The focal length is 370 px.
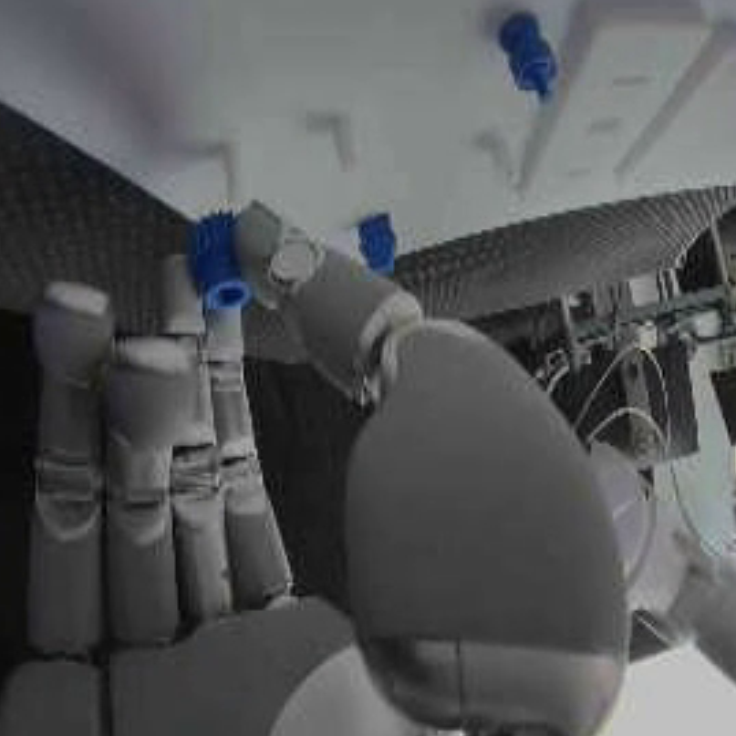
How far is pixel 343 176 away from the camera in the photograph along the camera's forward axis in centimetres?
15.5

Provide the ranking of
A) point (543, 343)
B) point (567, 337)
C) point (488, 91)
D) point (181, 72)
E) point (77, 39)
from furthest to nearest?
1. point (543, 343)
2. point (567, 337)
3. point (488, 91)
4. point (181, 72)
5. point (77, 39)

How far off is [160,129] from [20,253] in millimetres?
103

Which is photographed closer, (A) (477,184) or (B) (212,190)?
(B) (212,190)

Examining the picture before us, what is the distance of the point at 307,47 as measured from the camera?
88mm

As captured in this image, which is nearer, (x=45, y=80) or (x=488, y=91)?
(x=45, y=80)

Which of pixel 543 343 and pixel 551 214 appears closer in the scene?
pixel 551 214

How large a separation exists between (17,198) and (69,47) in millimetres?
72

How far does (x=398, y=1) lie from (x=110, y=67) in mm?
76

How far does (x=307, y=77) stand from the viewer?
0.098m

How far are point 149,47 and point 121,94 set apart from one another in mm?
17

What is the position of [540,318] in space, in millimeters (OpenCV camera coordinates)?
(627, -144, 1282)

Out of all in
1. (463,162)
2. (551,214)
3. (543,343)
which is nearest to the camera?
(463,162)

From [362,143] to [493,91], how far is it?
0.172ft

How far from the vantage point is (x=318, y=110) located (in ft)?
0.370

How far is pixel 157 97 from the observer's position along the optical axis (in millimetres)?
84

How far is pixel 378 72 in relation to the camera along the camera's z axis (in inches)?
4.07

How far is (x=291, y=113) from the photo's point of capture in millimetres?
110

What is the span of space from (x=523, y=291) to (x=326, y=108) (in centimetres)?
44.2

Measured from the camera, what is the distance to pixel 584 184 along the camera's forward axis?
198mm

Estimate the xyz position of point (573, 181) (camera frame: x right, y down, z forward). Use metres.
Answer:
(0.122, -0.086, 0.194)

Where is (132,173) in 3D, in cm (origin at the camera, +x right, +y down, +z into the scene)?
(-8.2, -5.8, 10.8)

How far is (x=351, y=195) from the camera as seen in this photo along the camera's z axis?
172mm
